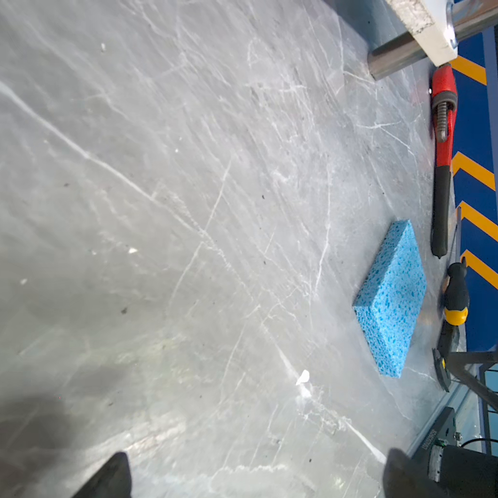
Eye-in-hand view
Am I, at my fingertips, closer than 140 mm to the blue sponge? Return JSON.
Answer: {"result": false}
